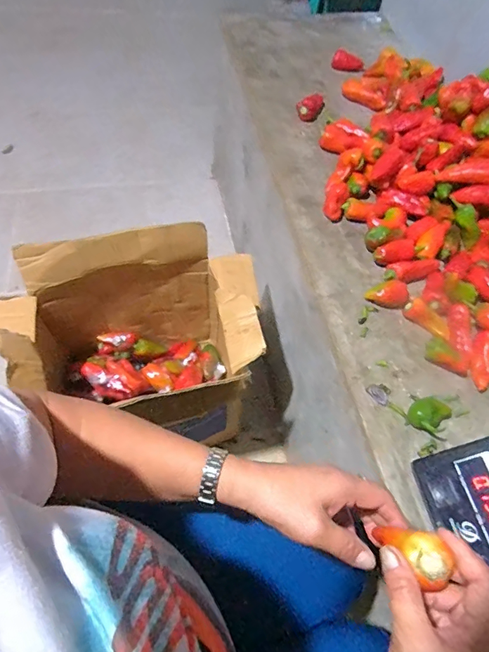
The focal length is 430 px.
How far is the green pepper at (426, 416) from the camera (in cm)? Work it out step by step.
Edge pixels: (412, 402), (441, 423)
Physical size ~ 4.6 cm
Size in the image = sqrt((441 - 412)**2 + (423 - 402)**2) = 36 px
Distance from the camera = focal length * physical size / size in the image = 430 * 4.6 / 36 = 54.9 cm
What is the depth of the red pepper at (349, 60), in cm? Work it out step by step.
Edge pixels: (330, 62), (363, 62)
Physical size ~ 7.5 cm
Size in the image = 363 - 330 = 33 px
Distance from the camera = focal length * physical size / size in the image = 430 * 7.5 / 33 = 97.7 cm
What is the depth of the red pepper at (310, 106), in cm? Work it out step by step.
Edge pixels: (310, 94), (310, 122)
Physical size ~ 5.7 cm
Size in the image = 122 - 94 = 28 px
Distance from the camera = focal length * physical size / size in the image = 430 * 5.7 / 28 = 87.5 cm
